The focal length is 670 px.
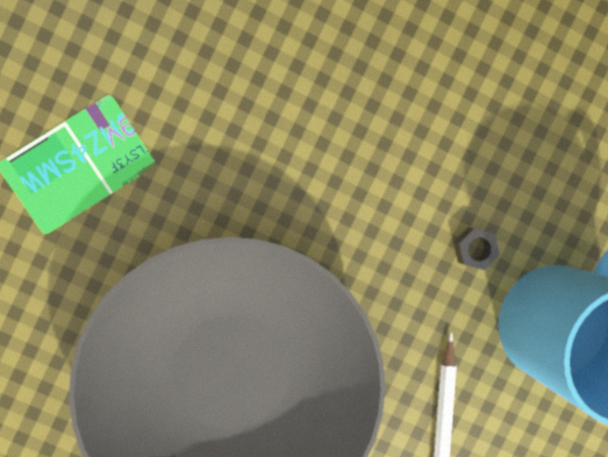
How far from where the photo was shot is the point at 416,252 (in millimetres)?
462

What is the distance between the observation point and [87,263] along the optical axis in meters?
0.440

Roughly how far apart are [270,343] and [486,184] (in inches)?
7.28

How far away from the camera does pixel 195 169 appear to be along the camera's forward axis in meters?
0.443

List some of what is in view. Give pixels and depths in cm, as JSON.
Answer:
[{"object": "pencil", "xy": [444, 425], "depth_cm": 46.3}, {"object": "card", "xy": [77, 164], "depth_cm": 43.4}, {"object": "bowl", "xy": [227, 384], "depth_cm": 45.1}, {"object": "nut", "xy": [487, 252], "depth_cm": 45.9}]

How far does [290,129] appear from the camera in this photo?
1.468 feet

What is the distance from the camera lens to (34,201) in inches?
17.05

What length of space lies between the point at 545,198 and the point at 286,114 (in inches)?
7.49

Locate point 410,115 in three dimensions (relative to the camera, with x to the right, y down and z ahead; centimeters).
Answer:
(7.2, -7.6, 45.5)

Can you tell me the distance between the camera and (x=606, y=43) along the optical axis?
1.527ft

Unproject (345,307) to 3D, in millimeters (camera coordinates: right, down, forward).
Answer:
(26, 50, 420)

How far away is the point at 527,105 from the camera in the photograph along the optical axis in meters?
0.463

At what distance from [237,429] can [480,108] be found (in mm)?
275

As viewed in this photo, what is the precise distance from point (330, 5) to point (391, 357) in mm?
242

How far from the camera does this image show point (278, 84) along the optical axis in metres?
0.445
